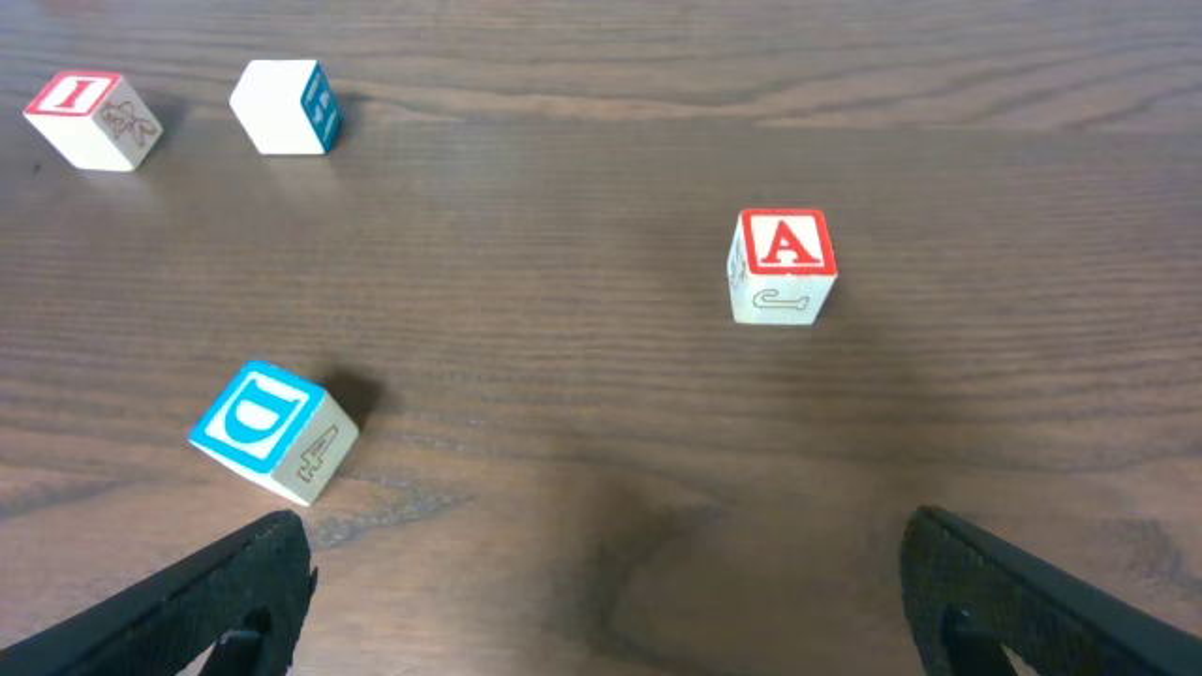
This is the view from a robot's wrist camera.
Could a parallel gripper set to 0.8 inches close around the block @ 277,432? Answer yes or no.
No.
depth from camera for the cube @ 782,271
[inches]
Approx. 7.9 inches.
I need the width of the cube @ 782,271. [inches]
Approx. 1.5 inches.
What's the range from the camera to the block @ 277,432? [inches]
Approx. 6.8 inches.
